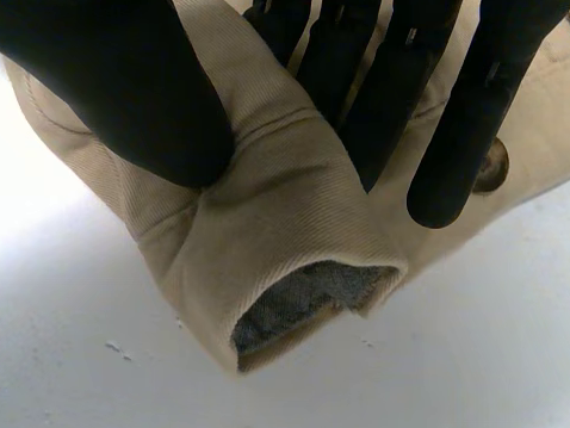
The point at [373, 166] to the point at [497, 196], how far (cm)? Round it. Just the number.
6
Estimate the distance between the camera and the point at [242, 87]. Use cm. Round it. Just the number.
11
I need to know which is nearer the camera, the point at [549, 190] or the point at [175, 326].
point at [175, 326]
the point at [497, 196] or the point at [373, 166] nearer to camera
point at [373, 166]
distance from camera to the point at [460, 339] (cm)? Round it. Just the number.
15
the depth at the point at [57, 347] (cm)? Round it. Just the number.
13
